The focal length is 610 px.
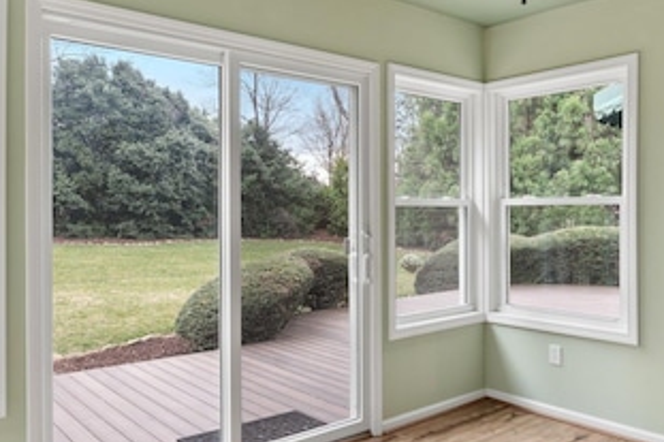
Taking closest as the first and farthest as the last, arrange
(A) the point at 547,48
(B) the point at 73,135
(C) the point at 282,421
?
(B) the point at 73,135
(C) the point at 282,421
(A) the point at 547,48

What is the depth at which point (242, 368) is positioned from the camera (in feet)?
9.95

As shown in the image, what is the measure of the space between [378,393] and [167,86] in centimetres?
210

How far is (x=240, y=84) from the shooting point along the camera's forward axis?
301 cm

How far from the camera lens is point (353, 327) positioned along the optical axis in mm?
3567

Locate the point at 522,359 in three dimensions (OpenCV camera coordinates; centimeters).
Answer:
(123, 91, 410)

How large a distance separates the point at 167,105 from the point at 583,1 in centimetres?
259

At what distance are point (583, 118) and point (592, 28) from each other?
0.53m

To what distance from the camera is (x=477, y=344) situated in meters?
4.25

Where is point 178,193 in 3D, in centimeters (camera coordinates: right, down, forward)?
(-73, -13, 282)

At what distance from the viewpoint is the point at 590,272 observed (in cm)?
385

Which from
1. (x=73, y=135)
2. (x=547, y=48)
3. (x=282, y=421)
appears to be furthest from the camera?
(x=547, y=48)

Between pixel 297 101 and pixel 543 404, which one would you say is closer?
pixel 297 101

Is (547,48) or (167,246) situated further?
(547,48)

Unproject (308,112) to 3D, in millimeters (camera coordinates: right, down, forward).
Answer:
(-142, -608, 3367)

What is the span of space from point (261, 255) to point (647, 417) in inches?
92.3

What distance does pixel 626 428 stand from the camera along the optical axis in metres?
3.61

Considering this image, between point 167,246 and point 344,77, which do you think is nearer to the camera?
point 167,246

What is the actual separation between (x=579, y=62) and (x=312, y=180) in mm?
1806

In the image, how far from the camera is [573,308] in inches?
155

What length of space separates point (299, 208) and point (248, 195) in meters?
0.35

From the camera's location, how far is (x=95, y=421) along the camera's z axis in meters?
2.63

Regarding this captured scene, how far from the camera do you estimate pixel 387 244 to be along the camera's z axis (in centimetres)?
365
